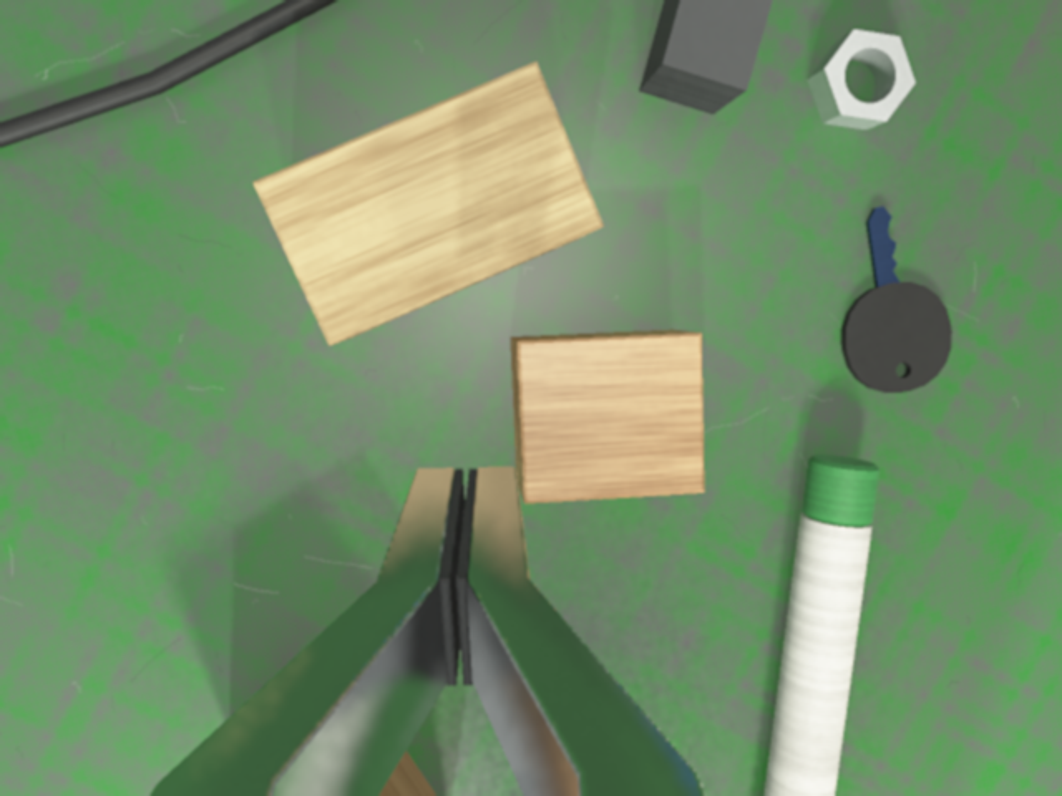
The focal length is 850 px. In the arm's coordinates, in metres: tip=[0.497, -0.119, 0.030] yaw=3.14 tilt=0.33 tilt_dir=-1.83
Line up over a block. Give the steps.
Block: at (608, 415)
Spot straight below the gripper: (463, 438)
Gap right in the picture: about 0.032 m
Gap up in the picture: about 0.008 m
Picture right, in the arm's axes = (cos(yaw), sin(yaw)) = (cos(3.14), sin(3.14)) = (-1.000, 0.002)
Picture up, in the arm's axes = (-sin(yaw), cos(yaw)) = (-0.002, -1.000)
Move = gap right * picture right + gap up * picture up = 0.032 * (-1.000, 0.002) + 0.008 * (-0.002, -1.000) = (-0.032, -0.008) m
Target = tip + move = (0.497, -0.119) + (-0.032, -0.008) = (0.465, -0.127) m
Distance to move = sqrt((-0.032)^2 + (-0.008)^2) = 0.033 m
Already lined up (within 0.02 m)? 0.033 >= 0.02, so no
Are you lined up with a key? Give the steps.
Key: at (893, 322)
Spot straight below the gripper: (463, 438)
Gap right in the picture: about 0.108 m
Gap up in the picture: about 0.026 m
Picture right, in the arm's axes = (cos(yaw), sin(yaw)) = (cos(3.14), sin(3.14)) = (-1.000, 0.002)
Picture up, in the arm's axes = (-sin(yaw), cos(yaw)) = (-0.002, -1.000)
Move = gap right * picture right + gap up * picture up = 0.108 * (-1.000, 0.002) + 0.026 * (-0.002, -1.000) = (-0.108, -0.026) m
Target = tip + move = (0.497, -0.119) + (-0.108, -0.026) = (0.389, -0.145) m
Distance to move = sqrt((-0.108)^2 + (-0.026)^2) = 0.111 m
Lined up (within 0.02 m)? 0.111 >= 0.02, so no
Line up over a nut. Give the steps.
Nut: at (881, 68)
Spot straight below the gripper: (463, 438)
Gap right in the picture: about 0.103 m
Gap up in the picture: about 0.087 m
Picture right, in the arm's axes = (cos(yaw), sin(yaw)) = (cos(3.14), sin(3.14)) = (-1.000, 0.002)
Picture up, in the arm's axes = (-sin(yaw), cos(yaw)) = (-0.002, -1.000)
Move = gap right * picture right + gap up * picture up = 0.103 * (-1.000, 0.002) + 0.087 * (-0.002, -1.000) = (-0.103, -0.087) m
Target = tip + move = (0.497, -0.119) + (-0.103, -0.087) = (0.394, -0.206) m
Distance to move = sqrt((-0.103)^2 + (-0.087)^2) = 0.135 m
Already lined up (within 0.02 m)? 0.135 >= 0.02, so no
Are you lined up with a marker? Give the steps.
Marker: at (822, 626)
Spot straight below the gripper: (463, 438)
Gap right in the picture: about 0.085 m
Gap up in the picture: about -0.046 m
Picture right, in the arm's axes = (cos(yaw), sin(yaw)) = (cos(3.14), sin(3.14)) = (-1.000, 0.002)
Picture up, in the arm's axes = (-sin(yaw), cos(yaw)) = (-0.002, -1.000)
Move = gap right * picture right + gap up * picture up = 0.085 * (-1.000, 0.002) + (-0.046) * (-0.002, -1.000) = (-0.085, 0.046) m
Target = tip + move = (0.497, -0.119) + (-0.085, 0.046) = (0.412, -0.073) m
Distance to move = sqrt((-0.085)^2 + 0.046^2) = 0.097 m
Lined up (within 0.02 m)? 0.097 >= 0.02, so no
